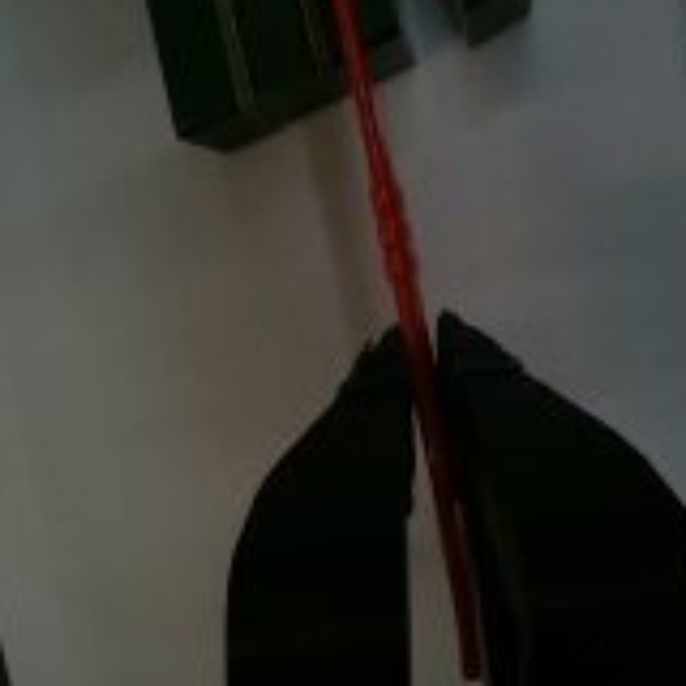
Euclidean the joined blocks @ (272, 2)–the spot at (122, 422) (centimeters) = 13
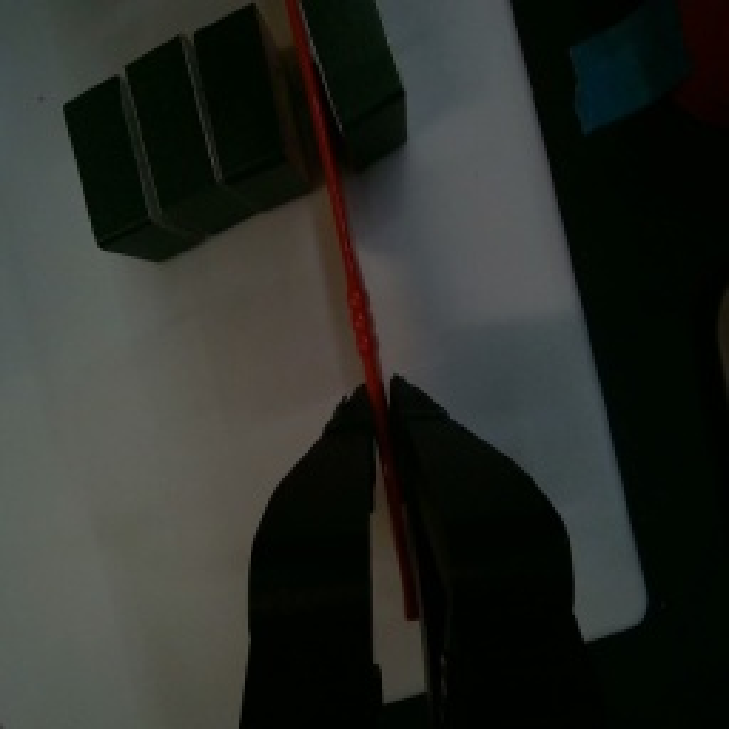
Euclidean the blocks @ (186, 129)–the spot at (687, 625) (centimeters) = 22
